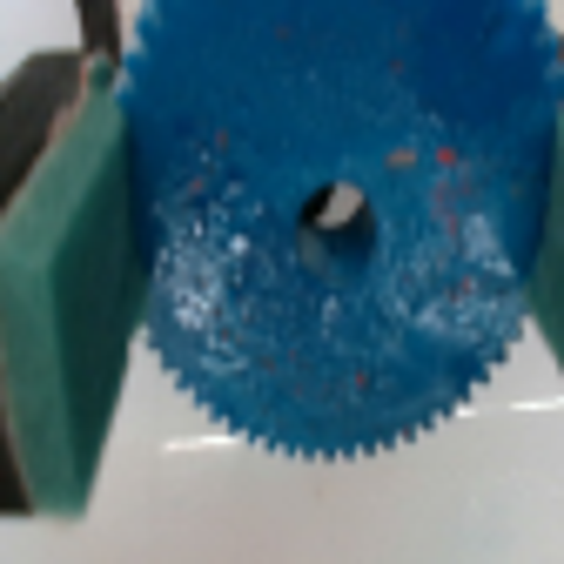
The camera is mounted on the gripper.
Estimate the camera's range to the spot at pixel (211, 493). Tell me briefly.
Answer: Roughly 15 in from the viewpoint.
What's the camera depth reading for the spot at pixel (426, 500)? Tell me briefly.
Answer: Approximately 15 in.
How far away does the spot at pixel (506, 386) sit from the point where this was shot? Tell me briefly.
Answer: Estimated at 14 in.
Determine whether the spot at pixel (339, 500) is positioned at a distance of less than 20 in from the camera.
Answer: yep
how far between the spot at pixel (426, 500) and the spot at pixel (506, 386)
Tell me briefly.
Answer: It comes to 4 in.
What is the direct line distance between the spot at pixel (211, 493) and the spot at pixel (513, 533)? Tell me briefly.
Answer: I get 10 in.
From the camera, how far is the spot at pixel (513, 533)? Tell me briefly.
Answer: It's 15 in away.
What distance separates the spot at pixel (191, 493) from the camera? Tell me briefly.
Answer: Roughly 15 in.
